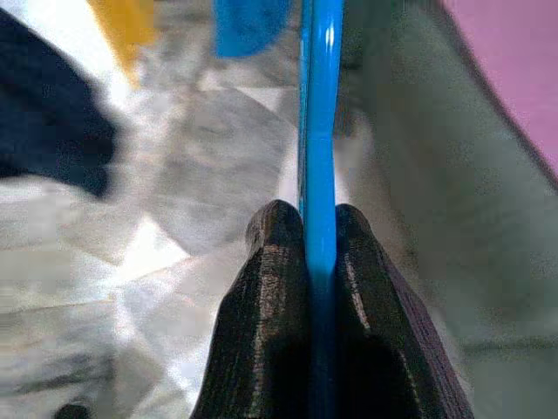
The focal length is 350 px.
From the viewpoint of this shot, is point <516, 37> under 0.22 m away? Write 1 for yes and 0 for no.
0
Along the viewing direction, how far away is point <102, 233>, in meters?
0.822 m
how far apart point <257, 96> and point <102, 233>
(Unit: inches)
21.6 in
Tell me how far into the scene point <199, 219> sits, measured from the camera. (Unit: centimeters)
83.2 cm
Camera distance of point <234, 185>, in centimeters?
87.2 cm
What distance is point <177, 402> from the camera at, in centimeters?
66.2 cm
